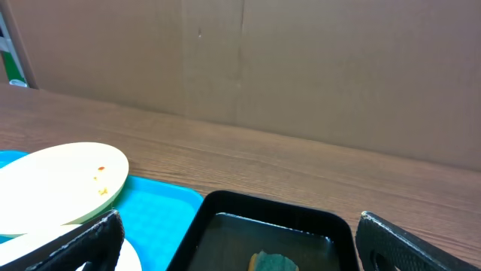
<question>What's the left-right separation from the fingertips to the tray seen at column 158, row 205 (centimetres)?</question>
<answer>Should be 11.9 cm to the left.</answer>
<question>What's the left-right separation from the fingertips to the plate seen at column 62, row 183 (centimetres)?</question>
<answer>Should be 27.5 cm to the left.</answer>
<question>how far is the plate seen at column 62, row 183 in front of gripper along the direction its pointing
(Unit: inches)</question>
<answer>Roughly 9.3 in ahead of the tips.</answer>
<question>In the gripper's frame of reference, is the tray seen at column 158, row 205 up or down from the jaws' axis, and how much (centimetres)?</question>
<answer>Move 17.3 cm down.</answer>
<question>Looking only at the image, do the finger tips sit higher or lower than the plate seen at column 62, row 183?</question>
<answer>The finger tips are lower in the image.</answer>
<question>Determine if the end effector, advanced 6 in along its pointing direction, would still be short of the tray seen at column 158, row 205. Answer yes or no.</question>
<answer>yes</answer>
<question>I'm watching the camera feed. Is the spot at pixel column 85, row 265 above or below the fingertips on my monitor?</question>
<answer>In the image, the spot at pixel column 85, row 265 is below the fingertips.</answer>
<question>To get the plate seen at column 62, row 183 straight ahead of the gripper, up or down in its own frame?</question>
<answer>It's down.</answer>
